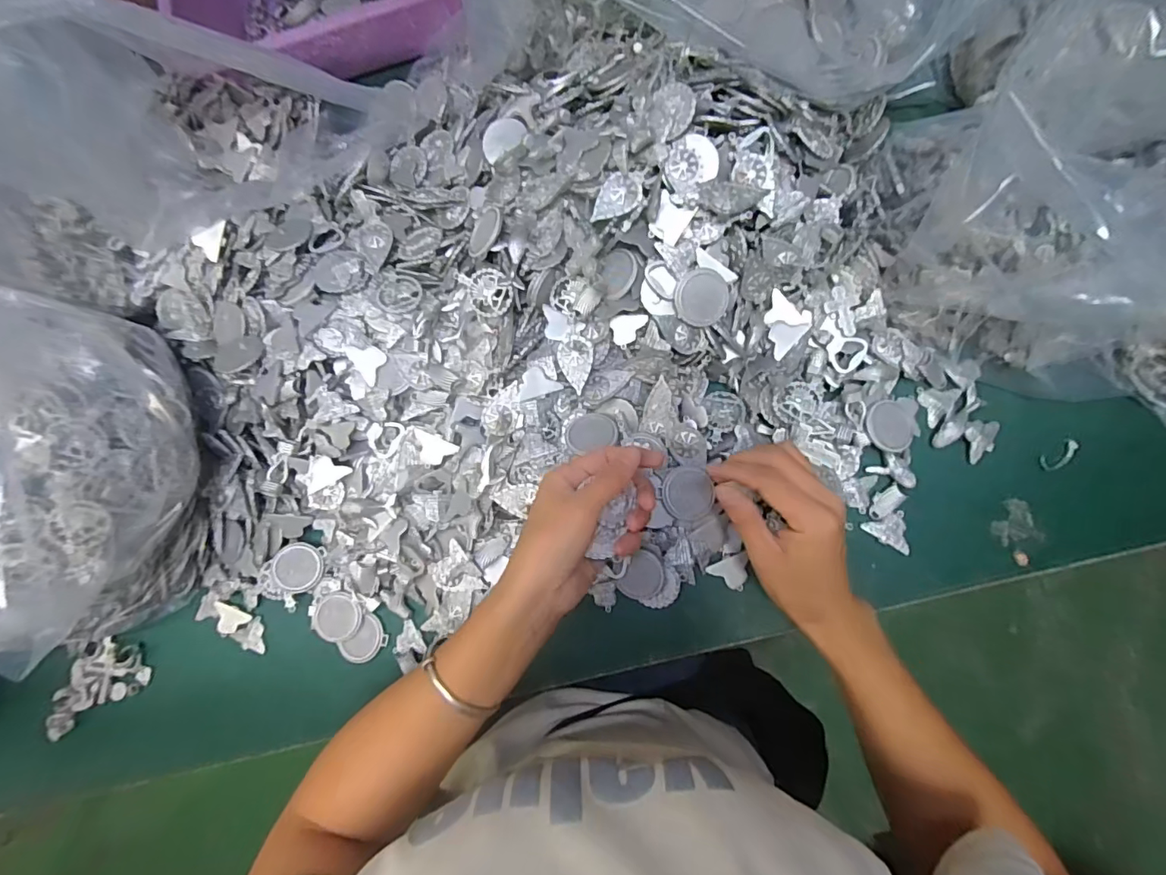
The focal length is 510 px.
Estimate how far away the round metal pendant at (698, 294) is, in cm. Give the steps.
Edge pixels: (702, 268), (702, 327)
Real size ≈ 4.3 cm
Apparent size = 327 − 268 = 59 px
Distance from the camera = focal length × real size ÷ apparent size = 510 × 4.3 ÷ 59 = 37.2 cm
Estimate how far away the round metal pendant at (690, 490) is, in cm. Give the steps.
Edge pixels: (687, 465), (687, 523)
Real size ≈ 4.3 cm
Apparent size = 523 − 465 = 58 px
Distance from the camera = focal length × real size ÷ apparent size = 510 × 4.3 ÷ 58 = 37.8 cm
